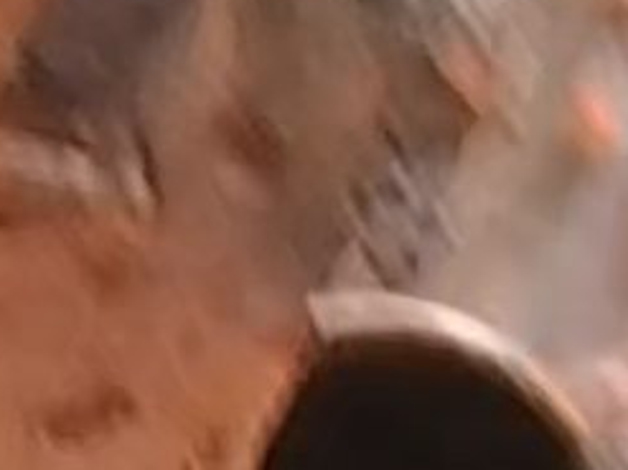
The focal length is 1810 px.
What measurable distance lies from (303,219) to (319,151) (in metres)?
0.016

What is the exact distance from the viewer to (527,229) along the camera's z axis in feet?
3.554

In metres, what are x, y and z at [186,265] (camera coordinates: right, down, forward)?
(-0.027, 0.006, 0.383)

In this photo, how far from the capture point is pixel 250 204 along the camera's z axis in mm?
389

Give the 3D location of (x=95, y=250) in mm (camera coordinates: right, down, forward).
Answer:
(-44, 3, 366)

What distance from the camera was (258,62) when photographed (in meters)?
0.386

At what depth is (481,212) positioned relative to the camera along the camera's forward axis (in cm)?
109.7

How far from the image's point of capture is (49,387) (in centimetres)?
37.1

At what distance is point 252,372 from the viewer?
400 mm

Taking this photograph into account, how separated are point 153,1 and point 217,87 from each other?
0.091 feet

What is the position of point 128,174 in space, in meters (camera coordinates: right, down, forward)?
(-0.037, -0.012, 0.363)

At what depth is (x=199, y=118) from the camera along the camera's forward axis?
0.376 m

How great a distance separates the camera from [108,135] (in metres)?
0.358

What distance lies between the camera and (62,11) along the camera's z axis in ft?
1.148
